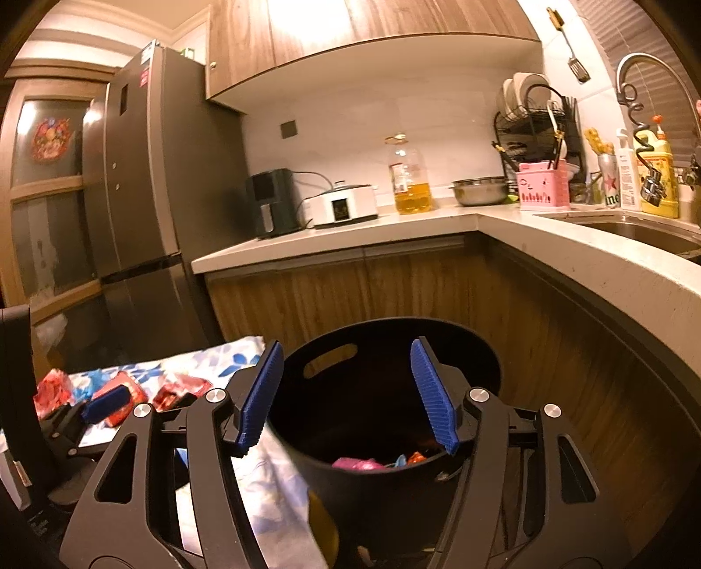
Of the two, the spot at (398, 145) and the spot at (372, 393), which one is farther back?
the spot at (398, 145)
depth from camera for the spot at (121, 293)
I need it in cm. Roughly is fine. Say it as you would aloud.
eighty-nine centimetres
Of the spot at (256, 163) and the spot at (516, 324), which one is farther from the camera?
the spot at (256, 163)
